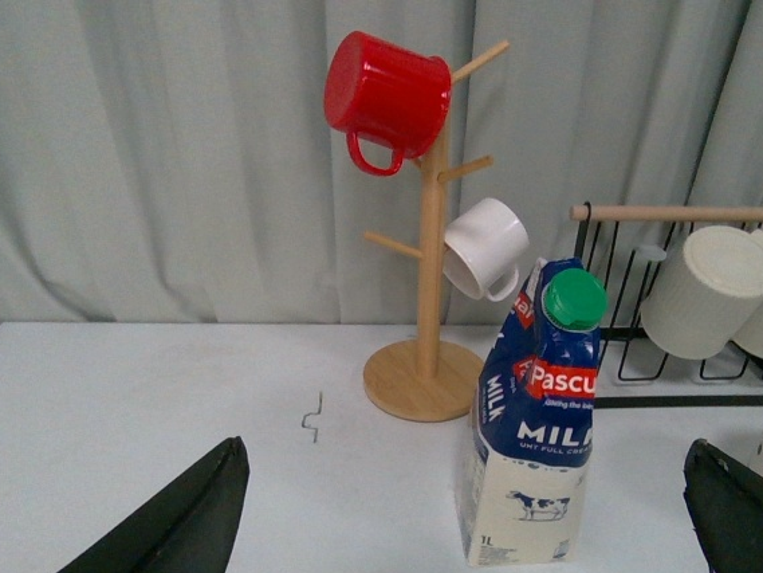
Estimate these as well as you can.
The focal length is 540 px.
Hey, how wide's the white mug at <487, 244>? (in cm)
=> 7.0
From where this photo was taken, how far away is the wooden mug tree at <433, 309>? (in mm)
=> 485
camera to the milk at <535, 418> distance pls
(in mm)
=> 279
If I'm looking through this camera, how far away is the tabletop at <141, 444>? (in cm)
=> 46.0
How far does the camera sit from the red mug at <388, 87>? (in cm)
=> 35.3
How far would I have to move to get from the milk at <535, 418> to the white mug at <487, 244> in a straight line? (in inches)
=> 8.7
